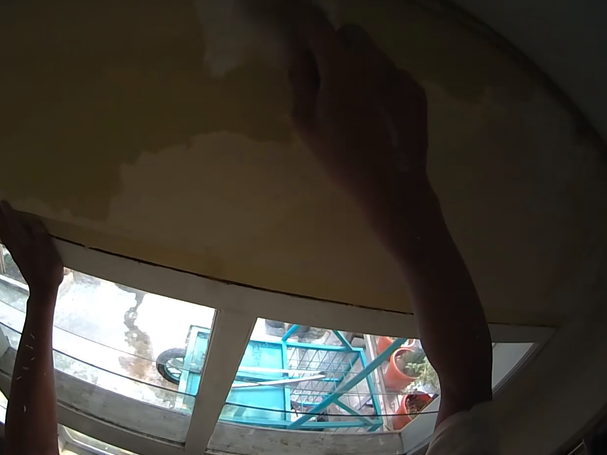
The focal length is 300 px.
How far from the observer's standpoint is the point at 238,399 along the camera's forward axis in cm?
148.7

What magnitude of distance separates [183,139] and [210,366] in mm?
337

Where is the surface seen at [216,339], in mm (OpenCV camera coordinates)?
(-113, 154, 383)

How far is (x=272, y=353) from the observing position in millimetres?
1832

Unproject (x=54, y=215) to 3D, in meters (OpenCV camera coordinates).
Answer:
(-0.255, -0.013, 0.237)

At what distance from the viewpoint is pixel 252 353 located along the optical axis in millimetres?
1754

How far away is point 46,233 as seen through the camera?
273 mm

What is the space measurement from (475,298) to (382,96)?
18.2 cm

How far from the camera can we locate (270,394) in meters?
1.562

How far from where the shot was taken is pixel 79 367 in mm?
2179

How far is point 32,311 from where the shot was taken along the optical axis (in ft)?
0.868

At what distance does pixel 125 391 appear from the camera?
2079 mm

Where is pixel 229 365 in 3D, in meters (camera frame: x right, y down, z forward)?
(-0.102, 0.205, 0.404)

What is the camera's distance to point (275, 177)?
0.797 ft
